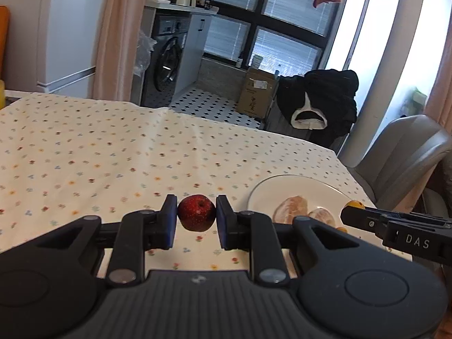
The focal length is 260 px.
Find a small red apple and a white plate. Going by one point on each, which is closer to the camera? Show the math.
Small red apple: at (197, 212), depth ~ 13.3 cm
White plate: at (261, 191), depth ~ 30.7 cm
Comparison: 13.3 < 30.7
Closer to the camera: small red apple
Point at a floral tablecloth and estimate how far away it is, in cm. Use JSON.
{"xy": [63, 151], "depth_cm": 32.6}
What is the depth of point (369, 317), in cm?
3.7
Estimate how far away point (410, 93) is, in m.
0.979
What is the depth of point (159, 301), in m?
0.050
